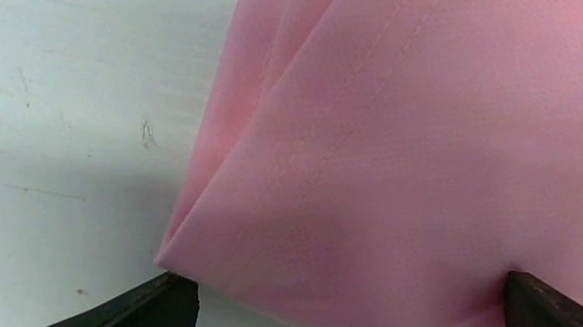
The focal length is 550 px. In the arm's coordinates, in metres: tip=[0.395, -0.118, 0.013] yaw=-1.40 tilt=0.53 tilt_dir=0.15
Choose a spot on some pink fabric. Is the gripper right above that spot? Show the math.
Pink fabric: pixel (557, 79)
Going straight down, the gripper lands at: (347, 281)
Offset right in the picture ≈ 0.050 m
Offset up in the picture ≈ 0.053 m
Picture right, in the arm's axes = (cos(yaw), sin(yaw)) = (cos(-1.40), sin(-1.40)) = (0.170, -0.985)
Picture up, in the arm's axes = (-sin(yaw), cos(yaw)) = (0.985, 0.170)
Move = offset right * picture right + offset up * picture up = 0.050 * (0.170, -0.985) + 0.053 * (0.985, 0.170) = (0.061, -0.040) m
Target = tip + move = (0.395, -0.118) + (0.061, -0.040) = (0.456, -0.158) m
Distance to move = sqrt(0.061^2 + (-0.040)^2) = 0.073 m
Lined up (within 0.02 m)? 0.073 >= 0.02, so no
